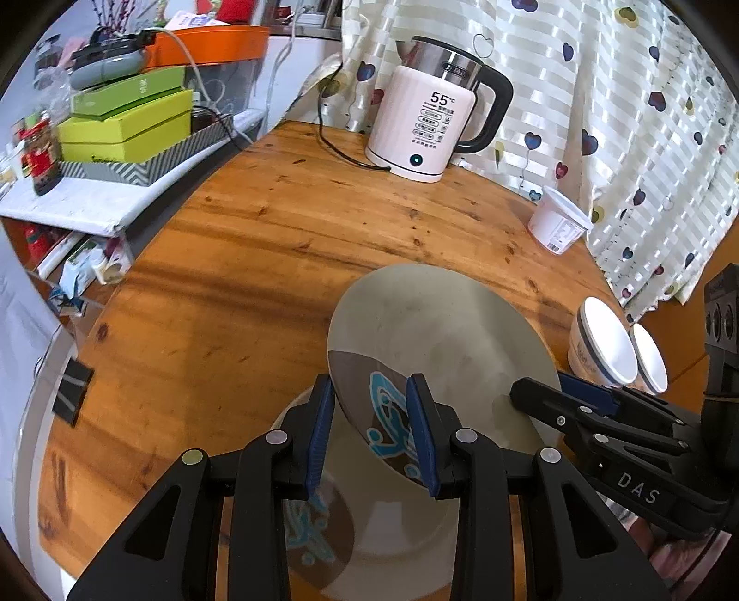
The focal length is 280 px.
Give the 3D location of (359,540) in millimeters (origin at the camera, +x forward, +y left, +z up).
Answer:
(113, 4, -122)

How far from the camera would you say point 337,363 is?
11.8 cm

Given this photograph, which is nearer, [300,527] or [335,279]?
[300,527]

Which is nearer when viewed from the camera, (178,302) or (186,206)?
(178,302)

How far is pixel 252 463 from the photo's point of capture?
0.07 m

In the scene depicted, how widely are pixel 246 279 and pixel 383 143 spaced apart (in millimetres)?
322

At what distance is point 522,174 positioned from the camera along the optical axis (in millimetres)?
580

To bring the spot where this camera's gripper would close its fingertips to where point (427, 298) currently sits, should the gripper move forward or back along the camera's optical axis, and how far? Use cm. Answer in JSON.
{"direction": "forward", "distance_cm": 3.2}

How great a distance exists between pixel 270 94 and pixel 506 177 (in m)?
0.60

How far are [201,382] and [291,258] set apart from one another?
0.442 ft

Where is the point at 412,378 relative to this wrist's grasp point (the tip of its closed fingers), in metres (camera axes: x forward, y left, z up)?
(-0.017, -0.019, 0.006)

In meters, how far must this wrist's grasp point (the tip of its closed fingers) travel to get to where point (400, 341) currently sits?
0.03

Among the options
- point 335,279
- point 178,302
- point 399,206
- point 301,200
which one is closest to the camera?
point 178,302

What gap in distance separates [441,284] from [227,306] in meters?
0.16

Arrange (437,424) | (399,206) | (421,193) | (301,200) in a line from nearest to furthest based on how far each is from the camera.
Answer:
(437,424)
(301,200)
(399,206)
(421,193)

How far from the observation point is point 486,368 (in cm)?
15.3

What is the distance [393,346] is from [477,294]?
0.245ft

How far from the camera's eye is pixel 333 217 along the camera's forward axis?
302 mm

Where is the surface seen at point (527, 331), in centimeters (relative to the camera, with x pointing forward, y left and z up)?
(16.8, -10.7, -1.4)

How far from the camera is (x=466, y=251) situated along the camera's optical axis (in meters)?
0.33

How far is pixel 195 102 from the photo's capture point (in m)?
0.32

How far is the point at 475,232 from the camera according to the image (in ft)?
1.22

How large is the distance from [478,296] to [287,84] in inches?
25.37

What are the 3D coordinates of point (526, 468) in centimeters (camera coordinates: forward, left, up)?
(6.4, -4.7, -4.7)

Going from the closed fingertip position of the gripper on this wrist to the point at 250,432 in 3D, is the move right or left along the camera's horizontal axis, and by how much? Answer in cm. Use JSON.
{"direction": "left", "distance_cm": 7.2}

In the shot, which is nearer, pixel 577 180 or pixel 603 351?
pixel 603 351

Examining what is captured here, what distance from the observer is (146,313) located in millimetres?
175
